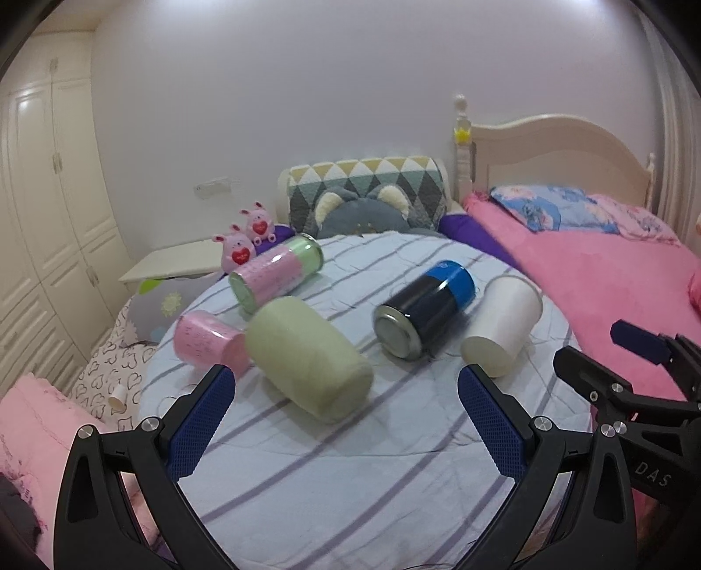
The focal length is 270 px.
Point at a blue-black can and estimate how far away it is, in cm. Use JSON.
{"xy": [415, 317], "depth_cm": 24.1}
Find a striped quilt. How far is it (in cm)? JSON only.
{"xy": [400, 486], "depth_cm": 15.3}
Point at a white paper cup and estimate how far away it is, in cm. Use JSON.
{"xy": [509, 309], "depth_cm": 21.3}
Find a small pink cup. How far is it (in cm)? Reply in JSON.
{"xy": [203, 341], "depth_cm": 23.6}
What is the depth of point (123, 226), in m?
1.415
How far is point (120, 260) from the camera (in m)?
1.461
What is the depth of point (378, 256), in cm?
45.5
